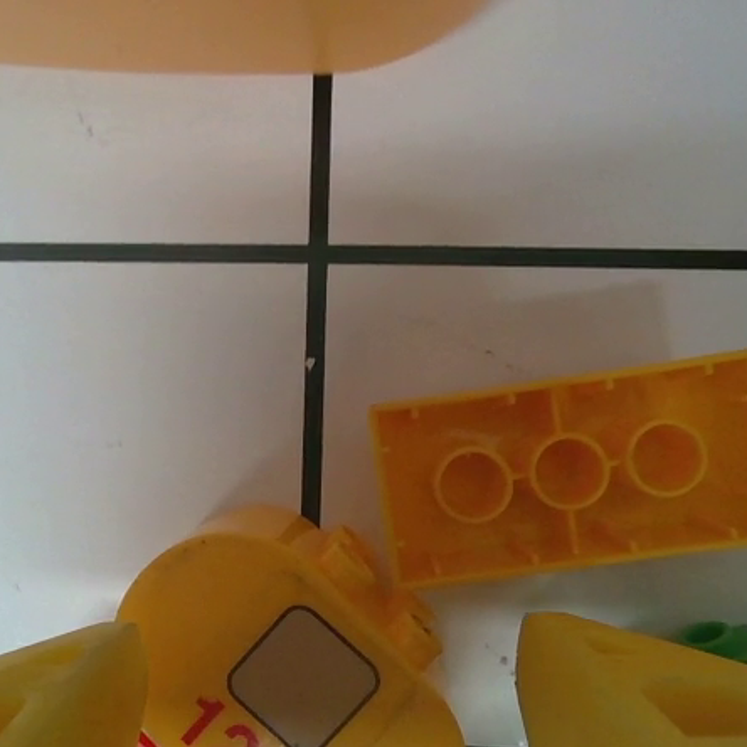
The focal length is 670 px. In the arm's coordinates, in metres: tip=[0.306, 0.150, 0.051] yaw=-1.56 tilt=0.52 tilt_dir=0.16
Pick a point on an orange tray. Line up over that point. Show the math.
Orange tray: at (164, 26)
Spot straight below the gripper: (331, 635)
Gap right in the picture ≈ -0.027 m
Gap up in the picture ≈ 0.100 m
Picture right, in the arm's axes = (cos(yaw), sin(yaw)) = (cos(-1.56), sin(-1.56)) = (0.011, -1.000)
Picture up, in the arm's axes = (-sin(yaw), cos(yaw)) = (1.000, 0.011)
Move = gap right · picture right + gap up · picture up = -0.027 · (0.011, -1.000) + 0.100 · (1.000, 0.011) = (0.100, 0.028) m
New position = tip + move = (0.306, 0.150) + (0.100, 0.028) = (0.406, 0.178) m
Length of the move = √(0.100² + 0.028²) = 0.104 m
Already lined up (within 0.02 m)? 0.104 ≥ 0.02, so no
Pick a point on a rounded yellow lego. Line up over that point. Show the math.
Rounded yellow lego: at (288, 673)
Spot straight below the gripper: (331, 635)
Gap right in the picture ≈ -0.007 m
Gap up in the picture ≈ -0.006 m
Picture right, in the arm's axes = (cos(yaw), sin(yaw)) = (cos(-1.56), sin(-1.56)) = (0.011, -1.000)
Picture up, in the arm's axes = (-sin(yaw), cos(yaw)) = (1.000, 0.011)
Move = gap right · picture right + gap up · picture up = -0.007 · (0.011, -1.000) + (-0.006) · (1.000, 0.011) = (-0.006, 0.007) m
New position = tip + move = (0.306, 0.150) + (-0.006, 0.007) = (0.300, 0.157) m
Length of the move = √((-0.006)² + 0.007²) = 0.009 m
Already lined up (within 0.02 m)? 0.009 < 0.02, so yes
